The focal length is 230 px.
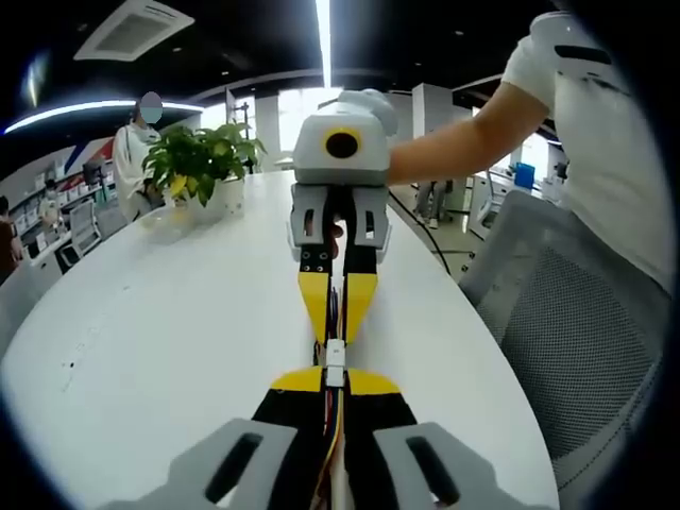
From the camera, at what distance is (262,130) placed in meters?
4.402

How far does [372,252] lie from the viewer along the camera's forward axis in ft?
0.521

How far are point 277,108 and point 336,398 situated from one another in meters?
5.697

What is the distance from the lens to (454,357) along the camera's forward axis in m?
0.197

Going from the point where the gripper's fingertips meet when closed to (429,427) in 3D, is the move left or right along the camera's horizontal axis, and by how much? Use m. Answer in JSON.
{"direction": "right", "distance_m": 0.031}

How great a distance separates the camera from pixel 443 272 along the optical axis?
340 millimetres

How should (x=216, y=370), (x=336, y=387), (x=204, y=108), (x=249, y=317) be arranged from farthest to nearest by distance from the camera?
(x=204, y=108), (x=249, y=317), (x=216, y=370), (x=336, y=387)

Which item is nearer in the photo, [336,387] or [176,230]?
[336,387]

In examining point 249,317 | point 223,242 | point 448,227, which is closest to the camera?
point 249,317

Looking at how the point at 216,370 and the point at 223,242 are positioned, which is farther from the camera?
the point at 223,242

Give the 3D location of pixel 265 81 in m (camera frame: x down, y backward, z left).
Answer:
(-4.056, -3.551, 1.601)

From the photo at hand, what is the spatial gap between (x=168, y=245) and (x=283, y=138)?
198.24 inches

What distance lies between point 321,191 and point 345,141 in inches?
1.94

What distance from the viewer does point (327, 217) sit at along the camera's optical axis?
0.177 metres

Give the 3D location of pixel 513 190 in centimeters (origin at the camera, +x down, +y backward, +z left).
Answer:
(-10.8, -24.0, -25.7)

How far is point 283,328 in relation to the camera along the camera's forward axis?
0.243m

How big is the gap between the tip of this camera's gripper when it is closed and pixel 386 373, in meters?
0.097

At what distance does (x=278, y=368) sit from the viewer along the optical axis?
7.73 inches

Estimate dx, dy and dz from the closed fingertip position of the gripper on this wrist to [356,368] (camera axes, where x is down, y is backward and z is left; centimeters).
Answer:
(4.8, -7.3, -2.1)

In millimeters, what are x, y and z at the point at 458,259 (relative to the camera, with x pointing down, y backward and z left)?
(-48, -2053, -1230)

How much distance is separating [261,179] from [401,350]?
4.793 feet

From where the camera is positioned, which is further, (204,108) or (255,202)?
(204,108)

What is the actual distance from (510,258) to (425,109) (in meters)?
4.895

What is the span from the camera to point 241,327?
242 millimetres

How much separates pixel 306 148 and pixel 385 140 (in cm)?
6.0

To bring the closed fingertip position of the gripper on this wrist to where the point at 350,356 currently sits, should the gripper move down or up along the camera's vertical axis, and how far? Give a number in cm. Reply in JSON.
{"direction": "down", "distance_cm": 4.1}

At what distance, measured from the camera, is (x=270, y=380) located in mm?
183
